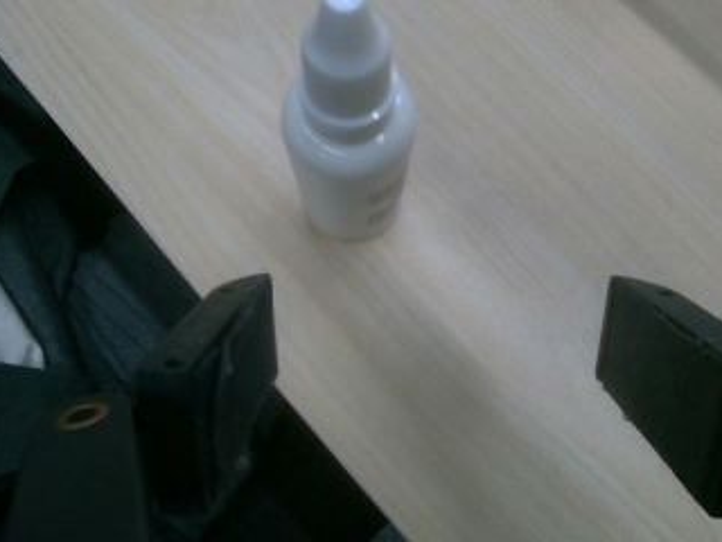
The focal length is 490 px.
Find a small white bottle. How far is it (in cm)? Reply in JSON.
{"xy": [350, 129], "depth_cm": 9.8}
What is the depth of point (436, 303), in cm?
15.0
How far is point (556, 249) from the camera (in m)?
0.157
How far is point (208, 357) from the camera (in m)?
0.069
